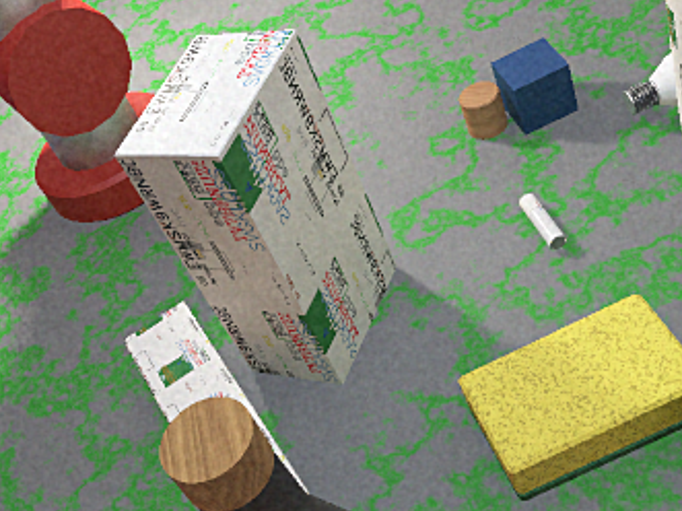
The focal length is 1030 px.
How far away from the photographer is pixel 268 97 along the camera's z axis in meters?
0.51

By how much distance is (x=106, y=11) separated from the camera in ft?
3.40

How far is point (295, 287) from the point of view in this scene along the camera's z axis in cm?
54.5

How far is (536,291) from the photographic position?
1.972 ft

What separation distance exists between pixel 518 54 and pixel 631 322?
23.8cm

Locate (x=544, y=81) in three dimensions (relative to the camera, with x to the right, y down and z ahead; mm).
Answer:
(130, -111, 674)

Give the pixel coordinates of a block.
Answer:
[534,85]

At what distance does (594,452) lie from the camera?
0.50 m

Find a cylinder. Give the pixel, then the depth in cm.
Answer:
(483, 110), 68.9 cm

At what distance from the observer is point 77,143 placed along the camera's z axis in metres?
0.76

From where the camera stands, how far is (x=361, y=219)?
606 mm

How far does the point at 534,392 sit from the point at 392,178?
0.24 metres

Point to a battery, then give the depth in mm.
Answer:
[542,221], 623 mm

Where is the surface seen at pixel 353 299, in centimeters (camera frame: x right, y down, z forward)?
(0.7, 2.6, 60.3)

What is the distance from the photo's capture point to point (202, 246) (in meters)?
0.54
